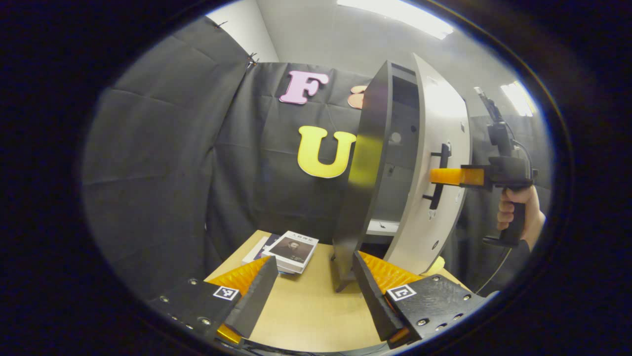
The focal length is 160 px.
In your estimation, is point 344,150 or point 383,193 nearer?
point 383,193

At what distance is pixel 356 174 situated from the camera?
0.635 metres

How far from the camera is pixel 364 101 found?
2.243 ft

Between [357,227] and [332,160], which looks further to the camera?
[332,160]

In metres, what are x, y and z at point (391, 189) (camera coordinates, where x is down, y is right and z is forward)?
(0.051, 0.395, 0.750)

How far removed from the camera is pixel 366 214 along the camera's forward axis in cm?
43.3

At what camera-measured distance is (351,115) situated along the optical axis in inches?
38.58

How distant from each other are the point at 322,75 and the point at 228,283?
4.375 ft

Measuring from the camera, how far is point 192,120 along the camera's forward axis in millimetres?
626

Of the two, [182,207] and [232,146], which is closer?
[182,207]

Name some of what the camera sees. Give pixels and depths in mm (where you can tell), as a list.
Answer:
- tall cabinet (363,163): 569 mm
- black door handle (444,157)
- pale shelf (383,227): 486 mm
- wooden table (306,311)

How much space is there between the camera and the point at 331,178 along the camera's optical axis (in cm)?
99.0

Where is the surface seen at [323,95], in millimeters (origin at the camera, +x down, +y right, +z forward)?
(-681, 58, 972)

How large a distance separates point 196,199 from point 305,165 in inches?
28.58

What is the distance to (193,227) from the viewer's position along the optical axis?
2.308 ft

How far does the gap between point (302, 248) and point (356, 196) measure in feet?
1.244

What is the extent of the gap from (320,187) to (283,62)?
119.7cm

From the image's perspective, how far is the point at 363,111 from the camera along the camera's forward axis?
26.94 inches
